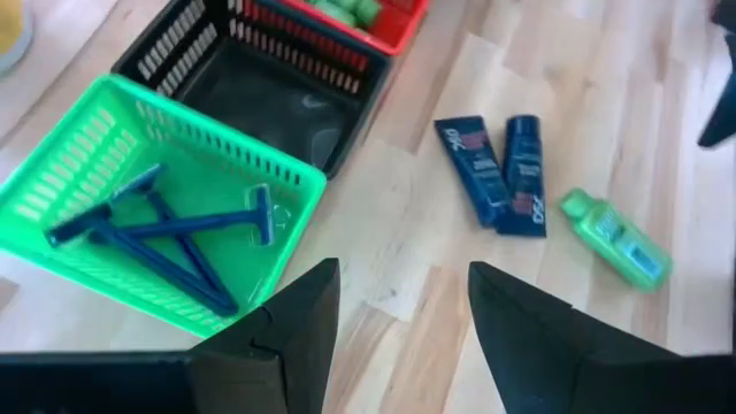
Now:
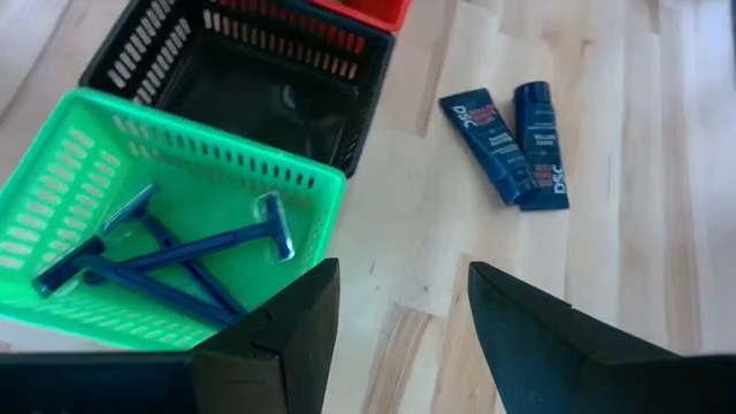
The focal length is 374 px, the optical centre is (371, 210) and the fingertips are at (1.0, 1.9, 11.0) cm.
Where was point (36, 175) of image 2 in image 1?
[62, 142]
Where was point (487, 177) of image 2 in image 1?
[469, 199]
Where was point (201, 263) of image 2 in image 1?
[191, 239]
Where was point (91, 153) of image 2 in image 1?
[112, 130]
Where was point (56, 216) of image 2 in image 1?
[75, 180]
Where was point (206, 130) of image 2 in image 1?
[211, 123]
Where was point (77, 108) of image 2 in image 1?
[106, 91]
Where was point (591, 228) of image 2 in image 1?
[565, 259]
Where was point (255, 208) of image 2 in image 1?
[247, 197]
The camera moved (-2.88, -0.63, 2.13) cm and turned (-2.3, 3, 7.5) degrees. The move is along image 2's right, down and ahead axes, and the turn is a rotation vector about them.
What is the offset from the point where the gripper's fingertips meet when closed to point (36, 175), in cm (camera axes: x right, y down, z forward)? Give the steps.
Same point in image 1: (62, 142)
Lens distortion: small
Corrected for the turn = (62, 142) rotated by (2.3, -3, -7.5) degrees = (18, 167)
Disparity in x = 18 - 36 = -18 px
Pixels from centre = 18 - 371 = -353 px
Depth = (focal length * move right - pixels from centre * move ahead) / disparity = (374 * (-2.88) - (-353) * 2.13) / (-18) = (-1077.12 - (-751.89)) / (-18) = -325.23 / (-18) = 18.1 cm
Right of the camera: about -16.5 cm
Down from the camera: about -1.8 cm
From the fingertips = (right, down, depth) - fingertips = (-16.5, -1.8, 18.1) - (1.0, 1.9, 11.0) = (-17.5, -3.7, 7.1) cm
Would closing now pinch that exact spot? no
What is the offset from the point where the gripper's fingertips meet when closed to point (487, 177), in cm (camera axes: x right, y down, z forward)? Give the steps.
Same point in image 1: (469, 199)
Lens distortion: small
Corrected for the turn = (469, 199) rotated by (2.3, -3, -7.5) degrees = (445, 173)
Disparity in x = 445 - 487 = -42 px
Pixels from centre = 445 - 371 = 74 px
Depth = (focal length * move right - pixels from centre * move ahead) / disparity = (374 * (-2.88) - 74 * 2.13) / (-42) = (-1077.12 - 157.62) / (-42) = -1234.74 / (-42) = 29.4 cm
Right of the camera = (x - centre x) * depth / focal length = (487 - 371) * 29.4 / 374 = 9.1 cm
Down from the camera = (y - centre y) * depth / focal length = (177 - 210) * 29.4 / 374 = -2.6 cm
From the fingertips = (right, down, depth) - fingertips = (9.1, -2.6, 29.4) - (1.0, 1.9, 11.0) = (8.1, -4.5, 18.4) cm
Would closing now pinch that exact spot? no
